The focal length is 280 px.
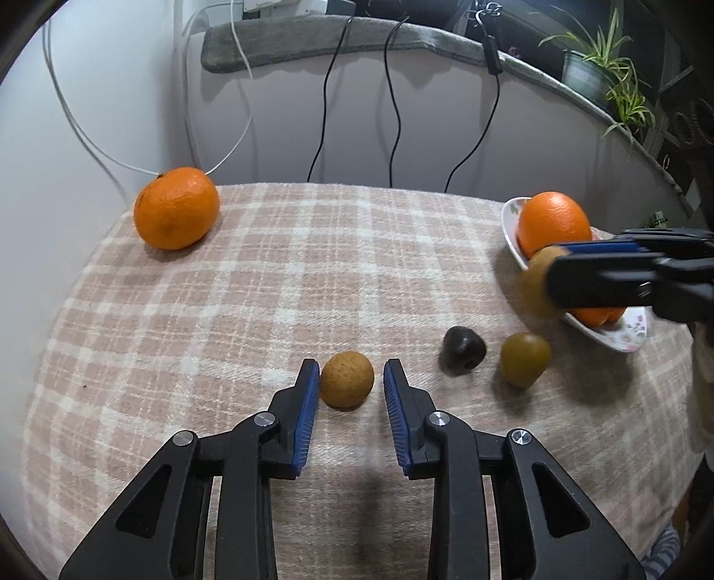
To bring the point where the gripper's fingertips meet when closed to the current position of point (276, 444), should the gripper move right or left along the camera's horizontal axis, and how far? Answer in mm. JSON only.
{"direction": "left", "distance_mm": 22}

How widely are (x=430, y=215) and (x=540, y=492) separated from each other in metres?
0.229

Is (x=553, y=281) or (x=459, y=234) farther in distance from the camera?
(x=459, y=234)

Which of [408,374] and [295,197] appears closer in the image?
[408,374]

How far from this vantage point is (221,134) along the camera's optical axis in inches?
13.56

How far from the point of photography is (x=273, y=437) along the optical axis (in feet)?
0.237

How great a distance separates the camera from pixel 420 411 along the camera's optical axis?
84 mm

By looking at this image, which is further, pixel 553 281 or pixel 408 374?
pixel 408 374

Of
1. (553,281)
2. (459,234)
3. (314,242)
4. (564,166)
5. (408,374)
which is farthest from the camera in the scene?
(564,166)

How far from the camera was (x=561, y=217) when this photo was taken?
146 millimetres

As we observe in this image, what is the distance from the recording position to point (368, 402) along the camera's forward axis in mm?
128

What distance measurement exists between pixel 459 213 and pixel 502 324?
0.127 metres

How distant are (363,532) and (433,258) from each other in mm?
181

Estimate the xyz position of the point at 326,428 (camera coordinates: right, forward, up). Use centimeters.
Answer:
(-1.2, 11.7, -6.1)

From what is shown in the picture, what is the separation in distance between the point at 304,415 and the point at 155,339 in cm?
11.6

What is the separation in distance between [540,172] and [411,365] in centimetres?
50.8

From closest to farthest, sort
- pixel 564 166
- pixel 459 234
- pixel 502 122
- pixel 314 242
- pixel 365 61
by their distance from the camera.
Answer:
pixel 314 242 < pixel 459 234 < pixel 365 61 < pixel 502 122 < pixel 564 166

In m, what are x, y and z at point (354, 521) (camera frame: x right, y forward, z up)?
(0.001, 0.089, -0.096)

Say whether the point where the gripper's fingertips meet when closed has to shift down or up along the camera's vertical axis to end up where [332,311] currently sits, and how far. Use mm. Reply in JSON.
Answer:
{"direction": "up", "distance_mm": 26}

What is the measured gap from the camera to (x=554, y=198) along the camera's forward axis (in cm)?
15.5

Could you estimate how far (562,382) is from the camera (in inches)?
5.44

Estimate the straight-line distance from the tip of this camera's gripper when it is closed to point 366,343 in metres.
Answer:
0.022

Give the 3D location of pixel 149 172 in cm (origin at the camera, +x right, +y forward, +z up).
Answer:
(-26.5, 26.0, 16.3)

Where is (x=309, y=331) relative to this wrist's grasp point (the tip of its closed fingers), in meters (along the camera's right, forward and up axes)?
(-0.024, 0.020, 0.016)

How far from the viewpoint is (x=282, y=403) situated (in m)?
0.088

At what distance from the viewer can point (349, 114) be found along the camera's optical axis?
344 mm

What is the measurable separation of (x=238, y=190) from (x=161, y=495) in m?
0.255
